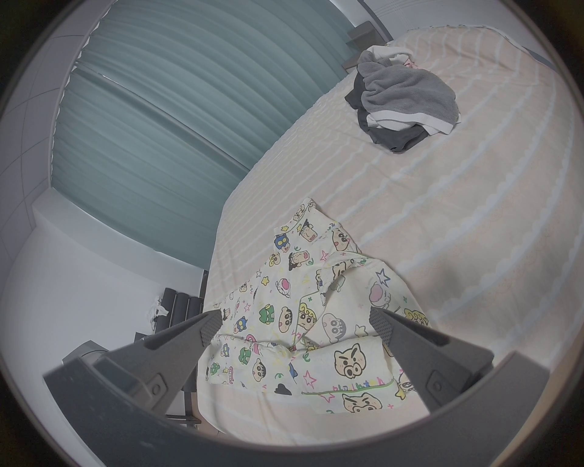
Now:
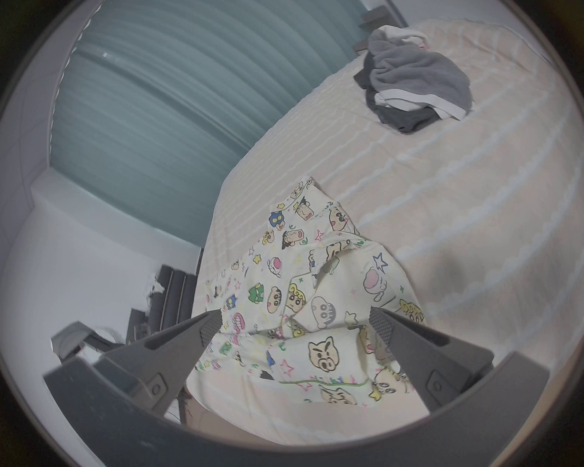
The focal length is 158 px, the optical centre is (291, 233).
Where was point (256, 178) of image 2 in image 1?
[258, 201]
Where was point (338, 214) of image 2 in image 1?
[340, 235]
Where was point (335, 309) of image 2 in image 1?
[345, 324]
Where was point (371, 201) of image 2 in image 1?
[370, 220]
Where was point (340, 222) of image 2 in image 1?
[343, 242]
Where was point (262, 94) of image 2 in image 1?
[257, 117]
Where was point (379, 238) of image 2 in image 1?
[380, 255]
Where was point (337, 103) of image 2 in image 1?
[330, 124]
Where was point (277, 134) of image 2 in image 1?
[275, 157]
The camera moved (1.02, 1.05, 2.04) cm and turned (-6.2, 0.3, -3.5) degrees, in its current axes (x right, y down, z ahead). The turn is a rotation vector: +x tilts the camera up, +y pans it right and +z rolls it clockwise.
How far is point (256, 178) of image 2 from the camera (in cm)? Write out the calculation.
In image 1: (258, 201)
Lens distortion: small
Corrected for the turn = (258, 201) rotated by (6.2, -0.3, 3.5) degrees = (259, 181)
Disparity in x = 259 - 256 = 3 px, too small to triangulate
Depth ≈ 69.3 cm
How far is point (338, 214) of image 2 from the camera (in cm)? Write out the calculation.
In image 1: (340, 235)
Lens distortion: small
Corrected for the turn = (340, 235) rotated by (6.2, -0.3, 3.5) degrees = (340, 221)
Disparity in y = 221 - 214 = 7 px, too small to triangulate
Depth ≈ 26.3 cm
